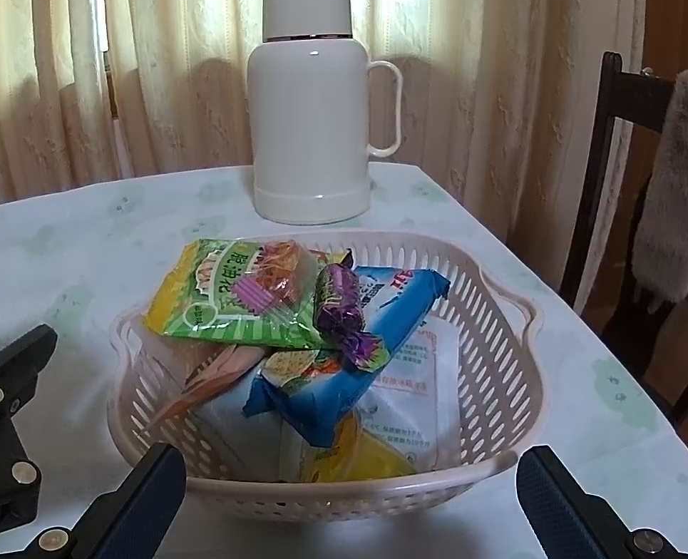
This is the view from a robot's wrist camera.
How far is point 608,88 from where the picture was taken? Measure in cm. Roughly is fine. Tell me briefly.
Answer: Measured from the camera, point 608,88 is 61 cm away.
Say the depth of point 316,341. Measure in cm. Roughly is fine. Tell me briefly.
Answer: From the viewpoint of this photo, point 316,341 is 17 cm away.
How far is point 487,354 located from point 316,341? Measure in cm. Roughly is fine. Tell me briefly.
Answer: A string stretched from point 487,354 to point 316,341 would measure 8 cm.
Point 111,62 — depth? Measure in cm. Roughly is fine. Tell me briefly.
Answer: Point 111,62 appears at a camera distance of 78 cm.
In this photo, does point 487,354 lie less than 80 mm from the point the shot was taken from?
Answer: No.
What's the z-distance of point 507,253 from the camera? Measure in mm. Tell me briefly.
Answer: Relative to the camera, point 507,253 sits at a depth of 387 mm.
